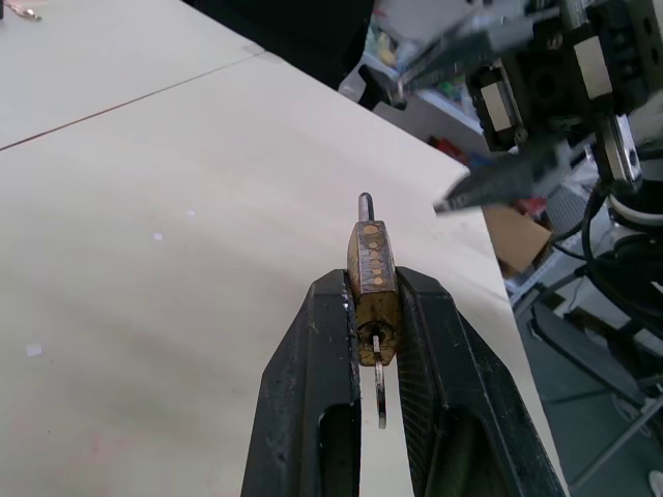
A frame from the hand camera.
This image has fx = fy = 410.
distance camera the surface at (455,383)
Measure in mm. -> About 61 mm.
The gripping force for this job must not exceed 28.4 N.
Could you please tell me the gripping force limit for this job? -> The gripping force limit is 28.4 N.
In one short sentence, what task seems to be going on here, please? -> A robot gripper seems to be holding a brass padlock with a key in it, perhaps to lock or unlock it.
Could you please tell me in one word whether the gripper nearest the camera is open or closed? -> Closed
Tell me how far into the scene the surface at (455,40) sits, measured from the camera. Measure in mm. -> About 124 mm.
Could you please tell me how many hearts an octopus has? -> Three hearts
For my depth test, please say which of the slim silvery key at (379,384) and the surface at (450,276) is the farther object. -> The surface at (450,276).
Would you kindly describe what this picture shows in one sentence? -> A dark gripper holds a small brass padlock with a silvery key in it above a pale tabletop, while another robotic gripper is visible at the upper right.
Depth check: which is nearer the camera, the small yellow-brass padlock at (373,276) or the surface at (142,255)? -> The small yellow-brass padlock at (373,276).
